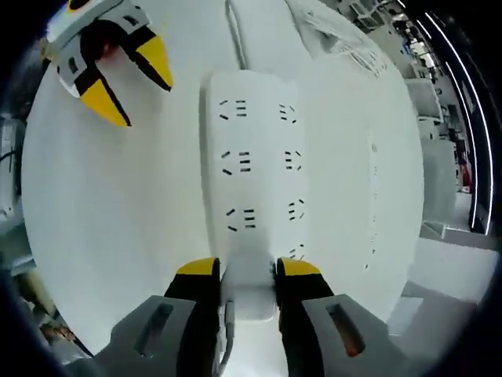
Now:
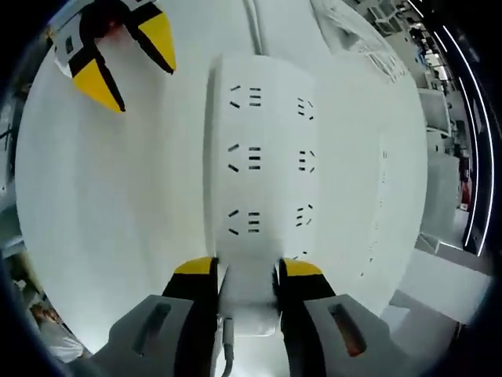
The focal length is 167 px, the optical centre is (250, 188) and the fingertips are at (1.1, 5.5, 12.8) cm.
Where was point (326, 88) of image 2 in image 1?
[308, 92]
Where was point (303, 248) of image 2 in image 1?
[300, 241]
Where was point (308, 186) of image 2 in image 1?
[297, 183]
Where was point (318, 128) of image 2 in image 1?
[304, 129]
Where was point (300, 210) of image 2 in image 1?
[292, 205]
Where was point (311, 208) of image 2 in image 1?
[302, 203]
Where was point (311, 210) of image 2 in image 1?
[303, 205]
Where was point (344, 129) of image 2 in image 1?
[329, 128]
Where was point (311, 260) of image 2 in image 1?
[309, 258]
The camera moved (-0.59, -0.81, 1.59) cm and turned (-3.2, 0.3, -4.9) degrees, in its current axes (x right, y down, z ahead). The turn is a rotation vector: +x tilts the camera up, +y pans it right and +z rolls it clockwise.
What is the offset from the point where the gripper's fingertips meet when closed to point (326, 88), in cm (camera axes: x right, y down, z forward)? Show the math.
In image 1: (308, 92)
Lens distortion: too large to triangulate
Estimated depth ≈ 16.4 cm
Right of the camera ≈ 9.5 cm
Down from the camera ≈ -12.4 cm
Offset = (right, down, depth) - fingertips = (9.5, -12.4, 16.4) - (1.1, 5.5, 12.8) = (8.4, -17.9, 3.6) cm
Would closing now pinch that exact spot? no
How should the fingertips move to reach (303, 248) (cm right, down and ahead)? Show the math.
In image 1: (300, 241)
Lens distortion: too large to triangulate
Estimated depth ≈ 14.1 cm
Right of the camera ≈ 5.0 cm
Down from the camera ≈ 5.6 cm
Offset = (right, down, depth) - fingertips = (5.0, 5.6, 14.1) - (1.1, 5.5, 12.8) = (3.9, 0.1, 1.3) cm
Would closing now pinch that exact spot? maybe
